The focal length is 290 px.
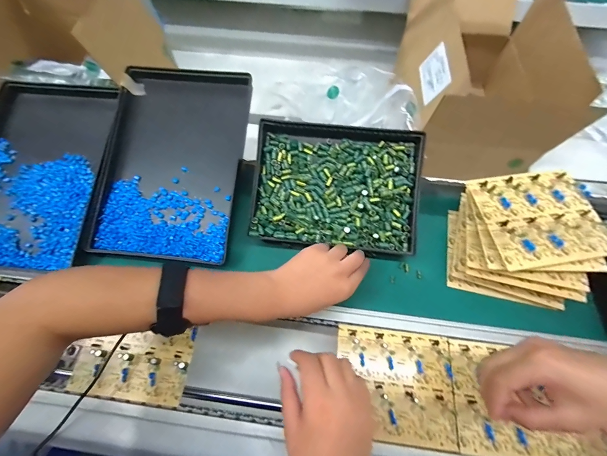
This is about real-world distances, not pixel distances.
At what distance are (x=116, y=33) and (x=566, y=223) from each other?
790 mm

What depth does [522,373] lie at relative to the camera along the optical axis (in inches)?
9.83

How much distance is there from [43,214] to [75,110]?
17.2cm

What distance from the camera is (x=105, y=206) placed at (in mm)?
414

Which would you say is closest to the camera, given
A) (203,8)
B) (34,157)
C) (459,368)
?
(459,368)

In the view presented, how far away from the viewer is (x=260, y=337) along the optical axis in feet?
1.565

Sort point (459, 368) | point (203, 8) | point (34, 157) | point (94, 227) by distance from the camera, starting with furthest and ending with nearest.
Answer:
point (203, 8), point (34, 157), point (94, 227), point (459, 368)

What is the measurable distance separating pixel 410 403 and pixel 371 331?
0.088 metres

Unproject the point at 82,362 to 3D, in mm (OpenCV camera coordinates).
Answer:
(-274, 167, 363)

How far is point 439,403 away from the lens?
342mm

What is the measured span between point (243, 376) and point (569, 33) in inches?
29.67

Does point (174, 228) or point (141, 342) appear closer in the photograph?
point (141, 342)

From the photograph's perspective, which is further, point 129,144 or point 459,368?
point 129,144

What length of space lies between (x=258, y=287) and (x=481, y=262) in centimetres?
26.7

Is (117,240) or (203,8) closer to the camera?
(117,240)

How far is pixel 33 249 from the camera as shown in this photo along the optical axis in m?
0.404

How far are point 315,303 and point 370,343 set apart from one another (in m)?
0.113

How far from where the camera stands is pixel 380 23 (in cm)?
86.8

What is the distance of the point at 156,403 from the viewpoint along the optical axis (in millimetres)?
342

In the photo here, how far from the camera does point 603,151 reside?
1.853 feet

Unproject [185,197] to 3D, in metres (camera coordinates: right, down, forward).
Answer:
(-0.172, -0.045, 0.425)

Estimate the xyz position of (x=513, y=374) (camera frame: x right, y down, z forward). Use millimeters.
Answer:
(183, 127, 254)

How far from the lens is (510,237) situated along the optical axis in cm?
33.9
